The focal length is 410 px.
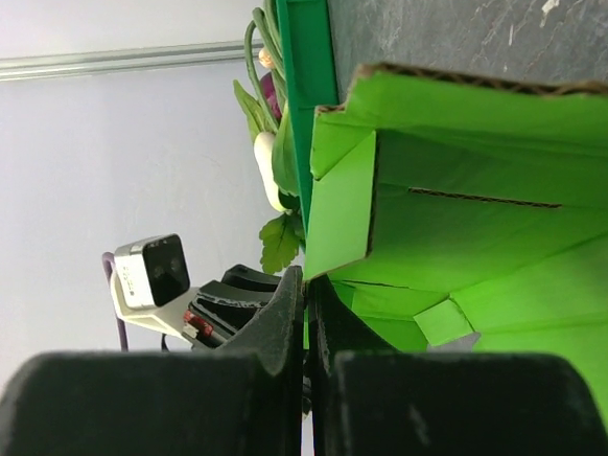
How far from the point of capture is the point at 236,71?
32.76 inches

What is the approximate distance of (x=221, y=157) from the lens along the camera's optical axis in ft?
2.668

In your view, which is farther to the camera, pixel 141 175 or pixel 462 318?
pixel 141 175

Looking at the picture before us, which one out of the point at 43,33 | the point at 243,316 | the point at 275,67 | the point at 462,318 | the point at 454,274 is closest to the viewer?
the point at 454,274

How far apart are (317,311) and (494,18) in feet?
0.520

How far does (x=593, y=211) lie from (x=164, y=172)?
0.783 meters

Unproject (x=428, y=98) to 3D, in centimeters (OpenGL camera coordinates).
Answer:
(2.3, 2.4, -7.6)

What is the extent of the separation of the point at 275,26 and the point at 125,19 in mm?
381

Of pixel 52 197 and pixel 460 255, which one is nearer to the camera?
pixel 460 255

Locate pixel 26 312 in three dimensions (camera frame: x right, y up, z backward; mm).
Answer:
(-515, -156, -760)

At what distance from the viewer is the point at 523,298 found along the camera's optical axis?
0.158 metres

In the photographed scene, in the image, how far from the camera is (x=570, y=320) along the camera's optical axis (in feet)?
0.456

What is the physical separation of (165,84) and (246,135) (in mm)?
191

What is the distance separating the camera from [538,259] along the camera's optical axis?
0.147 metres

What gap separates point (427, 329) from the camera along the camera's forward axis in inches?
8.49

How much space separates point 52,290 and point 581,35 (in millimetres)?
866

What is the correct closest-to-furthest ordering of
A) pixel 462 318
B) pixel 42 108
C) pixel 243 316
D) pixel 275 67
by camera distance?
pixel 462 318
pixel 243 316
pixel 275 67
pixel 42 108

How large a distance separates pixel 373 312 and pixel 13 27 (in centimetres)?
84.8

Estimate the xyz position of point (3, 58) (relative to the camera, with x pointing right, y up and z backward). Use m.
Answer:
(-0.566, 0.320, -0.772)

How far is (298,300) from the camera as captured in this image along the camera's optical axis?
0.365 ft

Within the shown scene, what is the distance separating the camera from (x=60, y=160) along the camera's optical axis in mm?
788

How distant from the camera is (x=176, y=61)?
81.0 cm

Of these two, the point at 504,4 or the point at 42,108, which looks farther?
the point at 42,108
